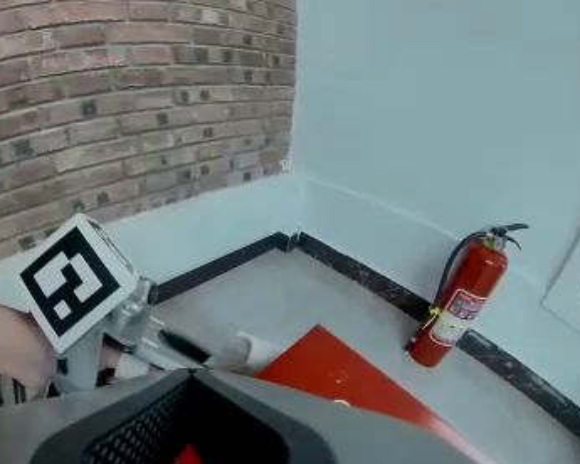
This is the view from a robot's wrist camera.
point (392, 79) vs point (49, 98), which is further away
Answer in a sentence.
Answer:
Between point (49, 98) and point (392, 79), the one that lies farther from the camera is point (392, 79).
Is point (187, 315) more distant from the camera than 100 cm?
Answer:
No
Need to know if point (249, 209) is further from the camera than point (205, 98).
Answer:
Yes
